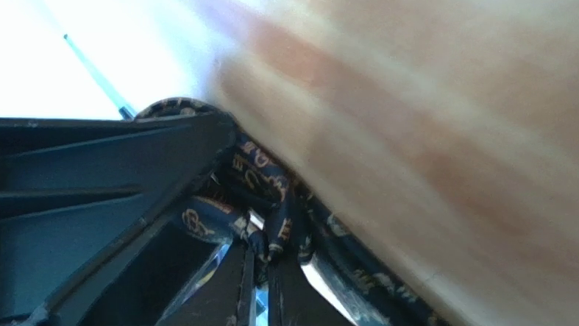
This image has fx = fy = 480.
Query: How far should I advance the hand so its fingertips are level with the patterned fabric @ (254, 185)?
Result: For the fingertips to be even with the patterned fabric @ (254, 185), the arm must advance 1.4 cm.
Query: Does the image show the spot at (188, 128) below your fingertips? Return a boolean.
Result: False.
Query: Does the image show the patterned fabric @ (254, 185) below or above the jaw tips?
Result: In the image, the patterned fabric @ (254, 185) is above the jaw tips.
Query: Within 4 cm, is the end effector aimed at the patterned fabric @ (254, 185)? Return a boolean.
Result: True
